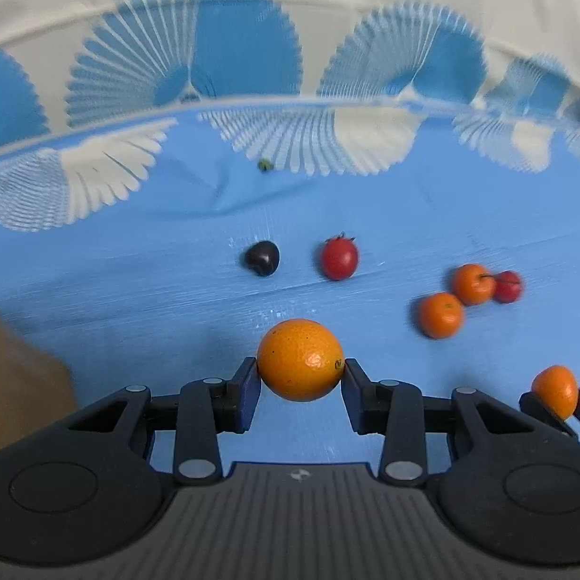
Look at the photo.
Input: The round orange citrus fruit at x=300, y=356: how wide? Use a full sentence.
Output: Measured across, the round orange citrus fruit at x=300, y=356 comes to 34 millimeters.
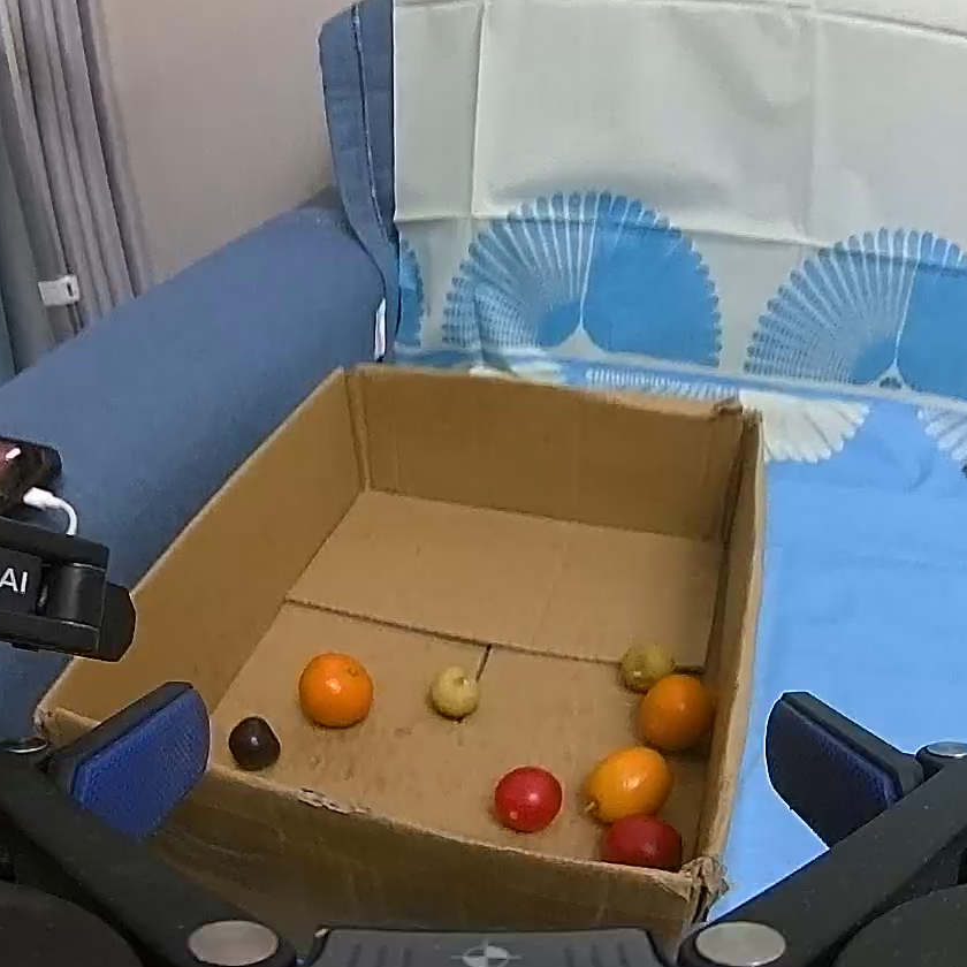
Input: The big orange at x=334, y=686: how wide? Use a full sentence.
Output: Measured across, the big orange at x=334, y=686 comes to 38 millimeters.
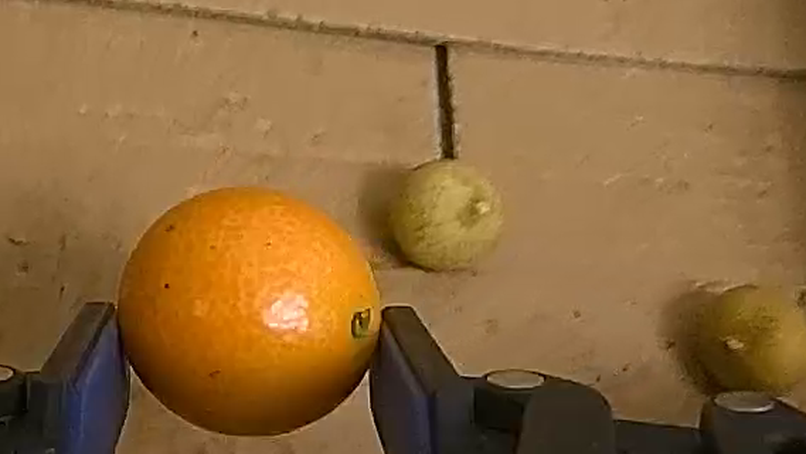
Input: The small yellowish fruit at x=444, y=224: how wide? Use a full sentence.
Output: Measured across, the small yellowish fruit at x=444, y=224 comes to 26 millimeters.
